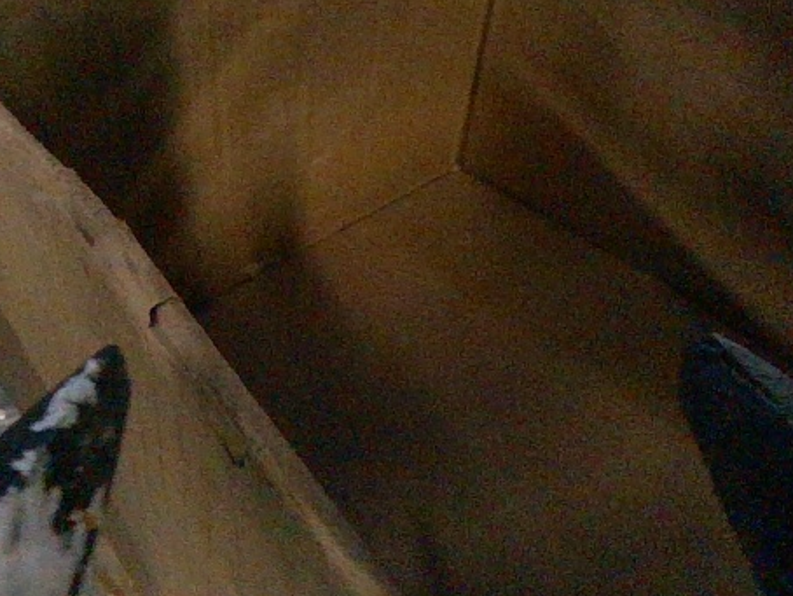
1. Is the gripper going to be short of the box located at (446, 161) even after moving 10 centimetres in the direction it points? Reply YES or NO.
YES
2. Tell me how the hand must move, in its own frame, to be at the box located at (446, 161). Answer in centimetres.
right 5.4 centimetres, down 14.2 centimetres and forward 34.4 centimetres
